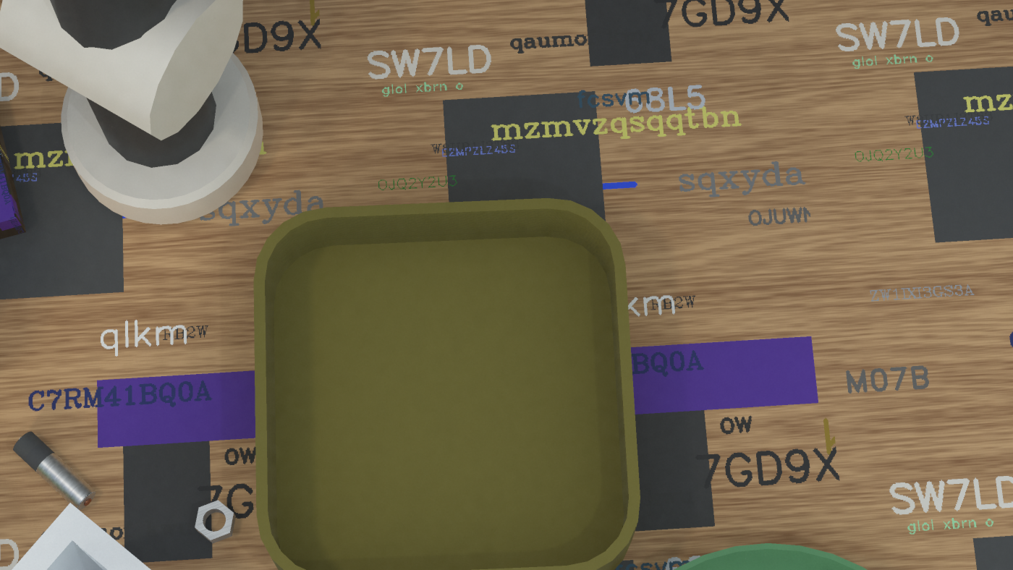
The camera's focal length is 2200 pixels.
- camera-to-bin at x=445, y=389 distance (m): 1.22
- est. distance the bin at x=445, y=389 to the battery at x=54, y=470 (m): 0.22
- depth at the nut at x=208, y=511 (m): 1.19
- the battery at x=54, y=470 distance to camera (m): 1.19
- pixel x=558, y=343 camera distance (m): 1.22
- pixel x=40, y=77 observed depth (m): 1.27
